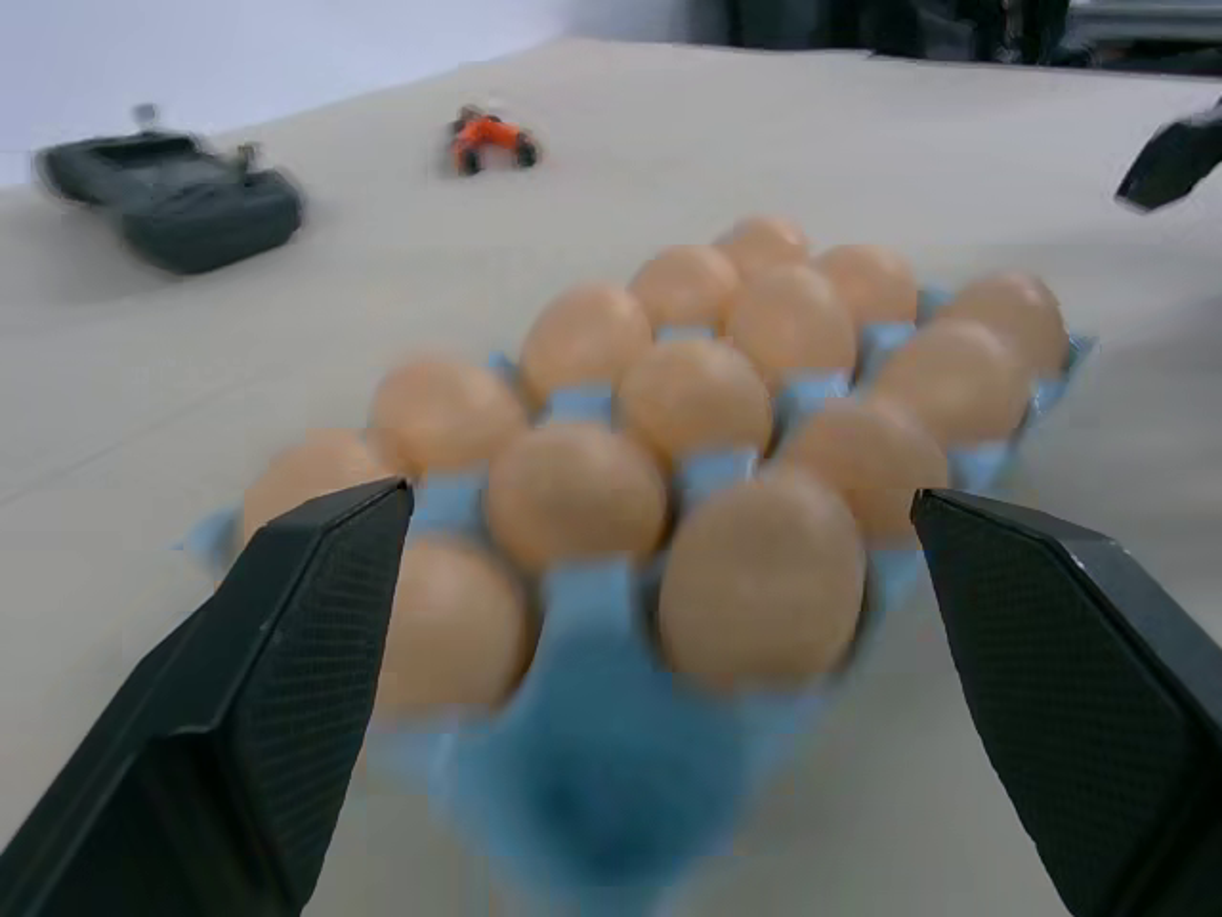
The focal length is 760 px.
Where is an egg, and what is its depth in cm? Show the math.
Pixel: (760, 597)
Opposite edges: (663, 581), (863, 581)
Span in pixels = 863 - 663 = 200 px
Physical span ≈ 3.8 cm
Distance from the camera = focal length × physical span / span in pixels = 760 × 3.8 / 200 = 14.4 cm
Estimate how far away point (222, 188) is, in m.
0.403
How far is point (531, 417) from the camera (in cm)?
21.6
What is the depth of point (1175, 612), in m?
0.066
